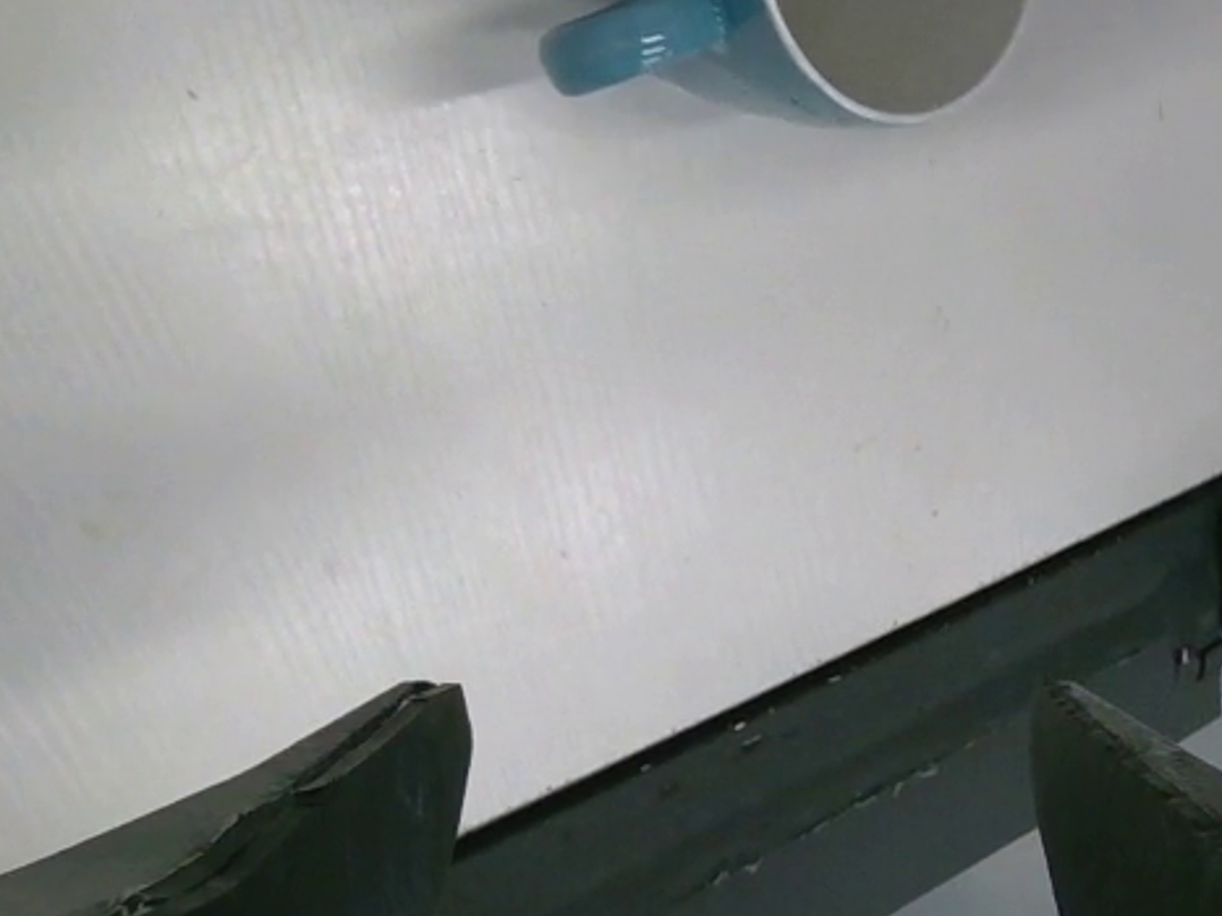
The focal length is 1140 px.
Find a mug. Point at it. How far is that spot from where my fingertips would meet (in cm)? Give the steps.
Where the fingertips would meet: pixel (745, 711), depth ~ 14.9 cm
Mug: pixel (836, 27), depth ~ 29.0 cm
Ahead = object depth - fingertip depth = 29.0 - 14.9 = 14.1 cm
Right of the fingertips ~ 2.2 cm
Down from the fingertips ~ -15.8 cm
Straight-line distance = sqrt(ahead**2 + right**2 + down**2) = sqrt(14.1**2 + 2.2**2 + (-15.8)**2) = 21.3 cm
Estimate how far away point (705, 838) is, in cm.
44.3
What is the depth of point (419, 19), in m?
0.305
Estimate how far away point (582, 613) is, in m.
0.385
